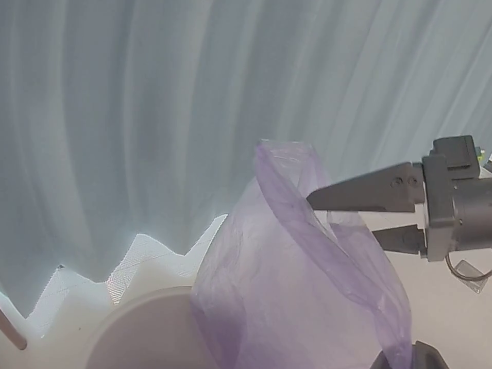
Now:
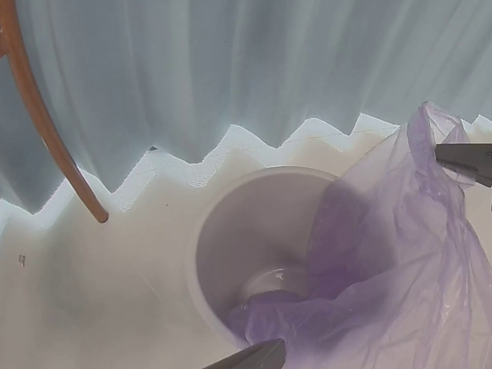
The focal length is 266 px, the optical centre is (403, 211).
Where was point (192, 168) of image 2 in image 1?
[100, 286]
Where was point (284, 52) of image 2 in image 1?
[171, 153]
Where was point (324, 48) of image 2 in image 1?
[219, 140]
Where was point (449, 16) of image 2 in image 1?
[344, 87]
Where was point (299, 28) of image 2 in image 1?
[181, 126]
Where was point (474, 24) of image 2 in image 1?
[372, 90]
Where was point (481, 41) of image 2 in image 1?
[383, 106]
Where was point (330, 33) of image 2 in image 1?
[223, 124]
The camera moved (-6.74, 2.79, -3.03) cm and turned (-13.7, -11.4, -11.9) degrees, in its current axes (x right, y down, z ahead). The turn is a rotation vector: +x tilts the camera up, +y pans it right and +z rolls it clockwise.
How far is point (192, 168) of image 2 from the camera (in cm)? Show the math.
Same point in image 1: (100, 286)
Lens distortion: too large to triangulate
Estimated depth ≈ 49.1 cm
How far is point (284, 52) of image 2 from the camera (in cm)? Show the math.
Same point in image 1: (171, 153)
Lens distortion: too large to triangulate
Estimated depth ≈ 41.6 cm
